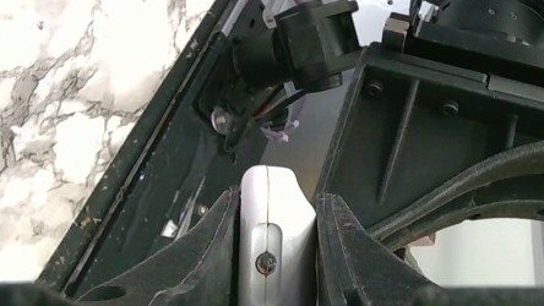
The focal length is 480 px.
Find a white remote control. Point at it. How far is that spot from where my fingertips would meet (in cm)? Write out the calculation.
Where the fingertips would meet: pixel (286, 204), depth ≈ 14.9 cm
White remote control: pixel (277, 290), depth ≈ 7.7 cm
Forward = object depth - fingertip depth = 7.7 - 14.9 = -7.2 cm
Right of the fingertips ≈ 0.2 cm
Down from the fingertips ≈ 0.5 cm
Distance = sqrt(forward^2 + right^2 + down^2) = sqrt((-7.2)^2 + 0.2^2 + 0.5^2) = 7.2 cm
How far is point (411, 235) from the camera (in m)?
0.192
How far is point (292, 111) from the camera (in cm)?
63.6
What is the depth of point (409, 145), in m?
0.183
